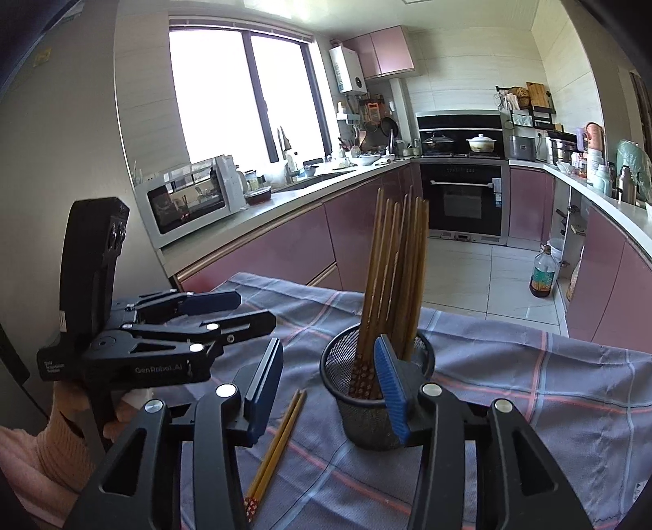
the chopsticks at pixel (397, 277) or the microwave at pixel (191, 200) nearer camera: chopsticks
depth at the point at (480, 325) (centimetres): 29
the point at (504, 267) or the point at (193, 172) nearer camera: point at (193, 172)
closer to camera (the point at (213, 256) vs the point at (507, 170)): point at (213, 256)
